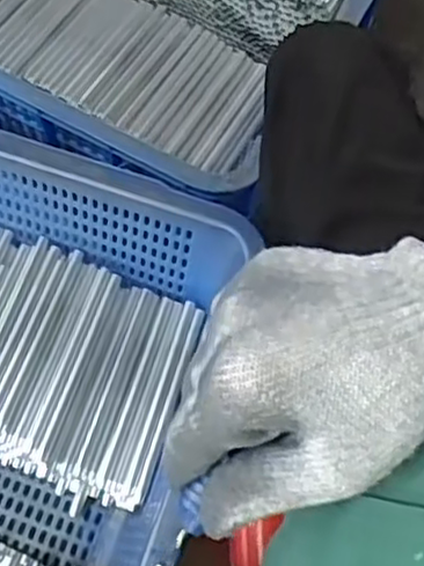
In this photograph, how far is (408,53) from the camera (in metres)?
1.076

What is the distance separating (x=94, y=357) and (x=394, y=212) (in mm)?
250

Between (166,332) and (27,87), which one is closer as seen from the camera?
(166,332)

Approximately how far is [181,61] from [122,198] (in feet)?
0.896

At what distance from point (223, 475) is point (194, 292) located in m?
0.298

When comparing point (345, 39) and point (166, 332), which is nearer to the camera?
point (345, 39)

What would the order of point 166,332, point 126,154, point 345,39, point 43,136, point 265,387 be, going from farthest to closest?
point 43,136, point 126,154, point 166,332, point 345,39, point 265,387

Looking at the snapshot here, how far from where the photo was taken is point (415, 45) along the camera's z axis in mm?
1078

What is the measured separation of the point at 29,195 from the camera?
561 millimetres

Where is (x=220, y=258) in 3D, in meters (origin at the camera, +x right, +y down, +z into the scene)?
(0.006, -0.018, 0.542)

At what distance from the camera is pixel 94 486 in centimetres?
55.6

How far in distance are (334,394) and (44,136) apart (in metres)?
0.595

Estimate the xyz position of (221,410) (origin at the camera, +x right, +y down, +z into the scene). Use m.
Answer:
(0.003, 0.044, 0.272)

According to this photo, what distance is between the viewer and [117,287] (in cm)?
59.1

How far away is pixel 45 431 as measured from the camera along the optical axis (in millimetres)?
554

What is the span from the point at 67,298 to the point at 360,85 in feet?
0.890

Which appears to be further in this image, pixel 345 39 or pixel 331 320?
pixel 345 39

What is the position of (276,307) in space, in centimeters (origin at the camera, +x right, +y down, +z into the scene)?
(2.3, 0.8, 27.9)

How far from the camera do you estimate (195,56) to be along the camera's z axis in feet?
2.448

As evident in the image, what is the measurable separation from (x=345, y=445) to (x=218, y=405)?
45 mm

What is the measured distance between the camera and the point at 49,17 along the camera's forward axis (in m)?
0.749

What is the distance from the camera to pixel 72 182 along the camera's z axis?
53.2 cm

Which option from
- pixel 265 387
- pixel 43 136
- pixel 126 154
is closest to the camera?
pixel 265 387
